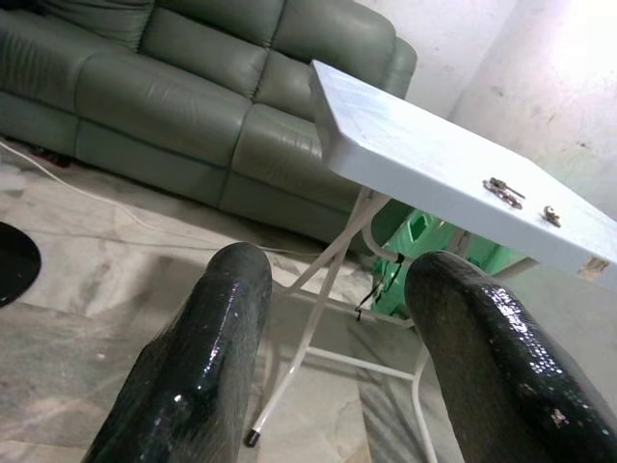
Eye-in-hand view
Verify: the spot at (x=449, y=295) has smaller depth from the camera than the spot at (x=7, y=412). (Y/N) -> Y.
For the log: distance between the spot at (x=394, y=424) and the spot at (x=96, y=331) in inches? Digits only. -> 31.6
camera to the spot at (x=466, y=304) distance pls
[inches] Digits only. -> 2.9
